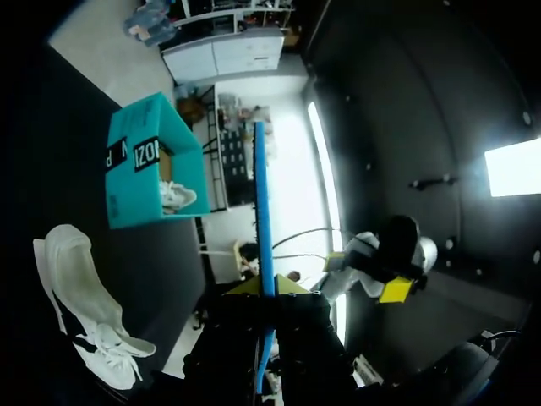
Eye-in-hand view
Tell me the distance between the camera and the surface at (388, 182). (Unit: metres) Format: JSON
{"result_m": 2.45}

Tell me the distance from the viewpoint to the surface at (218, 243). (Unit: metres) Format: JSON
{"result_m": 3.07}

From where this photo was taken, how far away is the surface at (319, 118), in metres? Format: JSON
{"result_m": 2.89}

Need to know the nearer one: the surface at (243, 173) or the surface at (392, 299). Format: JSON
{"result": "surface at (392, 299)"}

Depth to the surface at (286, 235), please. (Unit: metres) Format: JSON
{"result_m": 3.26}

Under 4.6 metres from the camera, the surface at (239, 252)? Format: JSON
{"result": true}

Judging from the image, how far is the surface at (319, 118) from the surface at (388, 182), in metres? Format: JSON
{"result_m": 1.64}

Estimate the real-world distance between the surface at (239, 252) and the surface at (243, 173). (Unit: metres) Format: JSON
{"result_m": 1.33}

